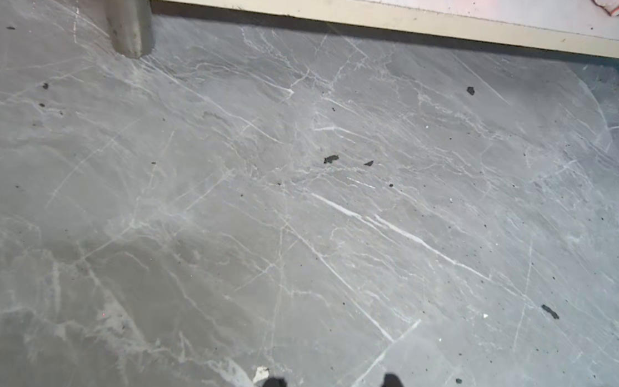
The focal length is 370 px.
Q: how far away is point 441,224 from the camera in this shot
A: ~23.6 centimeters.
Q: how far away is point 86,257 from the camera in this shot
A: ~17.7 centimeters.
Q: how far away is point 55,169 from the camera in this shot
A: ~18.7 centimeters.
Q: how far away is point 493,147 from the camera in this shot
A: ~27.4 centimeters.
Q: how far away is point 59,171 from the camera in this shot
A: ~18.6 centimeters.
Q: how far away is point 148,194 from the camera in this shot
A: ~19.4 centimeters.
